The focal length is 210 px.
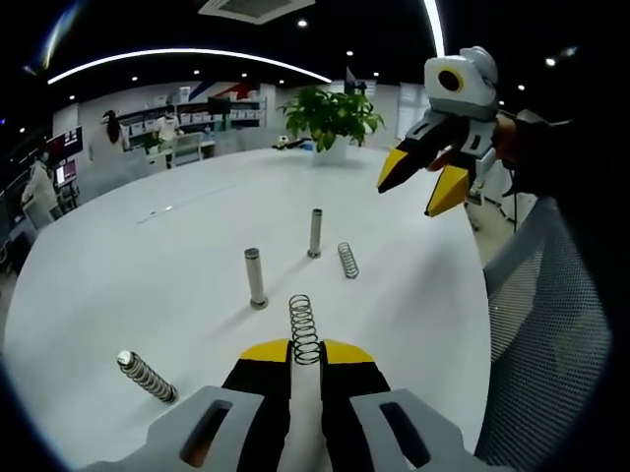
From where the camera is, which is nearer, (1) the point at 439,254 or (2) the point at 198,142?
(1) the point at 439,254

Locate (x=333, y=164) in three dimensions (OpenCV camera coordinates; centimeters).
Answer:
(8.8, -32.1, 79.1)

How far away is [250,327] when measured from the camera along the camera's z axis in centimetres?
16.1

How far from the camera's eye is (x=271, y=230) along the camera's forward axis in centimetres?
30.5

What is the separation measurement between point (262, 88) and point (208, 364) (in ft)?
24.364

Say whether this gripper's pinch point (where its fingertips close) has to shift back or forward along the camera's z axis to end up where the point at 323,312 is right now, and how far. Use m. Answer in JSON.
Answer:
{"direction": "forward", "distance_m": 0.066}

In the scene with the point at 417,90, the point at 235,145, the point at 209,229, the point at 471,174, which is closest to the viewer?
the point at 471,174

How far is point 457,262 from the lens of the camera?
255 mm

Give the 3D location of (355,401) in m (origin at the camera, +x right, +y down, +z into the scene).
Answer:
(0.014, 0.051, 0.052)

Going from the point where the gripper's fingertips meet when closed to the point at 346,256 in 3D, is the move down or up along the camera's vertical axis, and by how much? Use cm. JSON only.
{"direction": "up", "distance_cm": 4.4}

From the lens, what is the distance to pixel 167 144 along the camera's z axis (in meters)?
2.421

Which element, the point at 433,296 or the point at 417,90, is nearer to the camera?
the point at 433,296

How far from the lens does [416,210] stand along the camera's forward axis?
0.418 meters

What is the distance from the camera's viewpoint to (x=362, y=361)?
0.078m

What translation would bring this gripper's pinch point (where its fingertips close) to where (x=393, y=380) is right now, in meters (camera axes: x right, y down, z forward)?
(0.058, 0.043, 0.007)

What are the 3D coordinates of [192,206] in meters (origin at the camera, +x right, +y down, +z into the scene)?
(-0.252, -0.082, 0.385)

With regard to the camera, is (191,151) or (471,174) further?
(191,151)

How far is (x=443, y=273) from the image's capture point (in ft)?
0.760

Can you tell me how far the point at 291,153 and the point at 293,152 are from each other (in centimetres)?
3.8

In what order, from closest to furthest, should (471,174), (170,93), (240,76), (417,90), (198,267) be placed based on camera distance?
(471,174)
(198,267)
(170,93)
(417,90)
(240,76)

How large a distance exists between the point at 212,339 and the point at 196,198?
15.25 inches

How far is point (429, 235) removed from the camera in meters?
0.321

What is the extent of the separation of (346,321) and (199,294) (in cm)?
14.6

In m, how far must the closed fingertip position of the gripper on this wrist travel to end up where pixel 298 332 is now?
0.050

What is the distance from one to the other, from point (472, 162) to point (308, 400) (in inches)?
8.68

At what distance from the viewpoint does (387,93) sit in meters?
4.323

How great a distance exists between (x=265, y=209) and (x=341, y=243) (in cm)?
16.6
